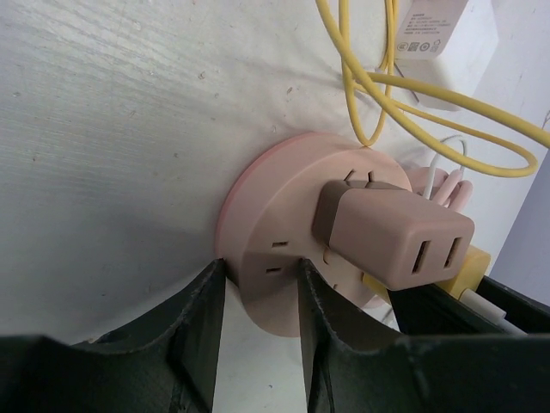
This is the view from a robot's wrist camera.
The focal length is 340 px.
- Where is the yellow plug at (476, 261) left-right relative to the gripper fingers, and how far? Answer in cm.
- right 9.1 cm
